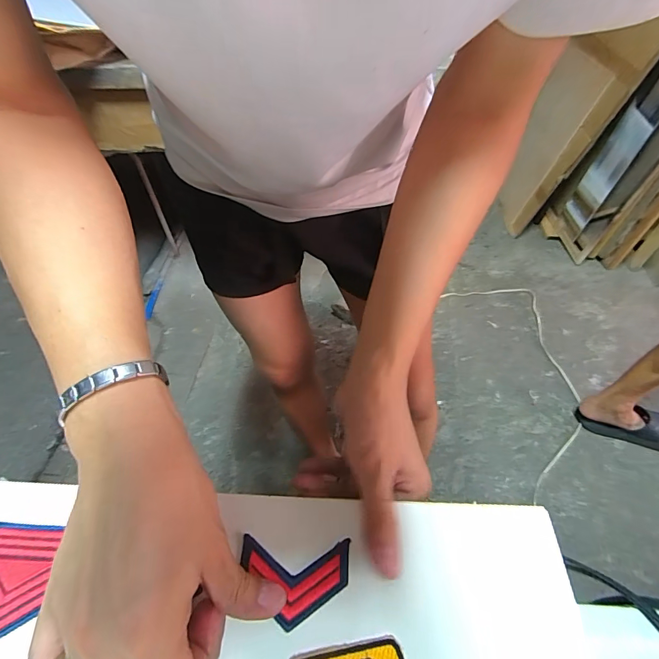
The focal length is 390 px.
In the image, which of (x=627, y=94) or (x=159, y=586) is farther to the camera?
(x=627, y=94)

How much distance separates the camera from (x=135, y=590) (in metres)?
0.166

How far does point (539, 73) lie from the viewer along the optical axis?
26.6 centimetres

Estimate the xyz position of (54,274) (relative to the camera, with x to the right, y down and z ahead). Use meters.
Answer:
(-0.153, -0.030, 0.216)

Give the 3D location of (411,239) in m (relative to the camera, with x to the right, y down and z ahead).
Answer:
(0.063, -0.069, 0.297)

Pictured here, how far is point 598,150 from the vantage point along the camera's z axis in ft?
4.951

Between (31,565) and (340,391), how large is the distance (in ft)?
0.744

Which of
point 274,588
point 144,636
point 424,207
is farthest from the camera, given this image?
point 424,207

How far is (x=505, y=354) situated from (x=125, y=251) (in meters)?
1.230

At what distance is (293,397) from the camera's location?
72.5 cm

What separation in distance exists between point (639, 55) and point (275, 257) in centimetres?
149.1

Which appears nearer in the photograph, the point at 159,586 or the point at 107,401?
the point at 159,586

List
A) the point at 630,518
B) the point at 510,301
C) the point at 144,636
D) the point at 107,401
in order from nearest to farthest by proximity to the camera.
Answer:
the point at 144,636 < the point at 107,401 < the point at 630,518 < the point at 510,301

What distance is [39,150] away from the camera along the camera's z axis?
23.6cm

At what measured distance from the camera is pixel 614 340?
1.299 m

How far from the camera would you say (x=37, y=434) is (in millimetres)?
1116

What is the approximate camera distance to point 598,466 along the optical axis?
3.370 ft

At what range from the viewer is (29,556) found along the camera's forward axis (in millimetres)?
244

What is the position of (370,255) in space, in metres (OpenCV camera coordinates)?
(0.050, -0.092, 0.483)

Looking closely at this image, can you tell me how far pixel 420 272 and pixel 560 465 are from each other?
1024 mm

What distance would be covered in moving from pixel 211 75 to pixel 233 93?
0.014 m

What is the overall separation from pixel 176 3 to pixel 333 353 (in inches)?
44.11

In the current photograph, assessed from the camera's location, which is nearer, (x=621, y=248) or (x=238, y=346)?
(x=238, y=346)
